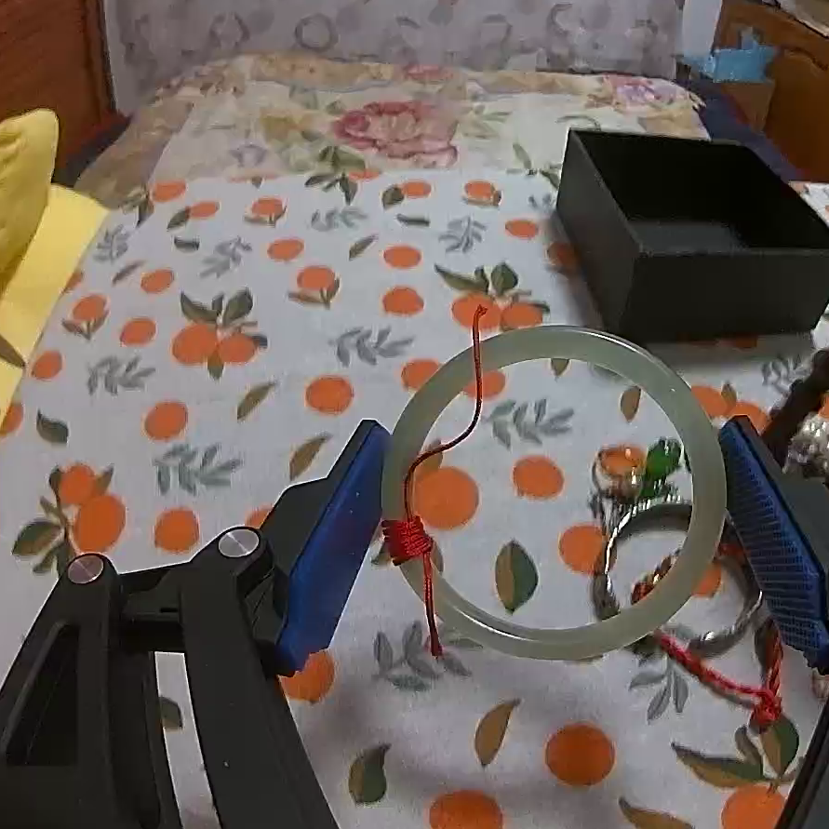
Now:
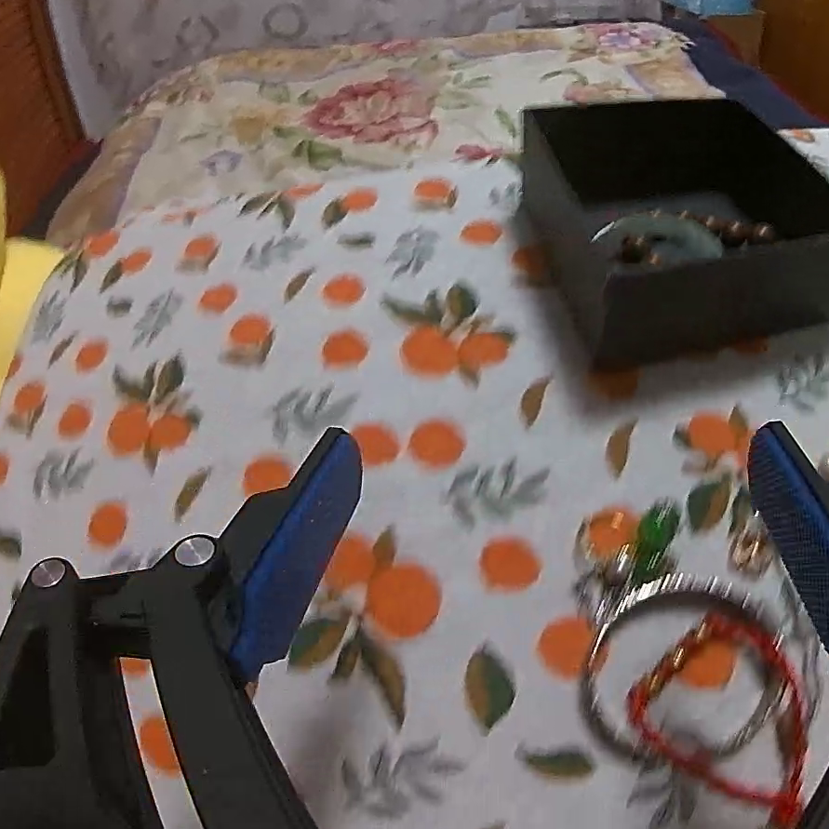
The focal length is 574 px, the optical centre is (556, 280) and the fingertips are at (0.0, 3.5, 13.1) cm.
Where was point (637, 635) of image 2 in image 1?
[642, 543]
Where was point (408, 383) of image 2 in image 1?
[458, 333]
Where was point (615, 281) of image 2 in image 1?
[643, 259]
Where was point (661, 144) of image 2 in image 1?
[682, 175]
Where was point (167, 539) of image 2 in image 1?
[225, 440]
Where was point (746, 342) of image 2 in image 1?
[739, 337]
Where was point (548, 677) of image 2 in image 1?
[566, 571]
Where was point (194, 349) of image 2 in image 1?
[262, 287]
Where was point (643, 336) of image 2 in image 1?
[659, 314]
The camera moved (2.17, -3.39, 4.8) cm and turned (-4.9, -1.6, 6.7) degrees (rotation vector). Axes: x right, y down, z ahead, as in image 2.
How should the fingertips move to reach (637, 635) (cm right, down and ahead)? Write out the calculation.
Match in image 1: (642, 543)
Lens distortion: too large to triangulate
Depth ≈ 15.1 cm
Right of the camera ≈ 2.5 cm
Down from the camera ≈ 10.9 cm
From the fingertips = (right, down, depth) − fingertips = (2.5, 10.9, 15.1) − (0.0, 3.5, 13.1) = (2.5, 7.4, 2.0) cm
Would the fingertips close on that exact spot? no
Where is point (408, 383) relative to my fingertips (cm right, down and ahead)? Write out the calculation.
Match in image 1: (458, 333)
Lens distortion: small
With the camera's turn undone = (458, 333) rotated by (4.9, 1.6, -6.7) degrees = (479, 294)
Parallax in y = 294 − 383 = -89 px
Pixels from centre = 294 − 280 = 14 px
Depth = (focal length × move down − pixels from centre × move ahead) ÷ parallax = (574 × (-3.39) − 14 × 4.8) ÷ (-89) = (-1945.86 − 67.2) ÷ (-89) = -2013.06 ÷ (-89) = 22.6 cm
Right of the camera ≈ -6.0 cm
Down from the camera ≈ 4.2 cm
From the fingertips = (right, down, depth) − fingertips = (-6.0, 4.2, 22.6) − (0.0, 3.5, 13.1) = (-6.0, 0.7, 9.5) cm
Would the fingertips close on that exact spot? no
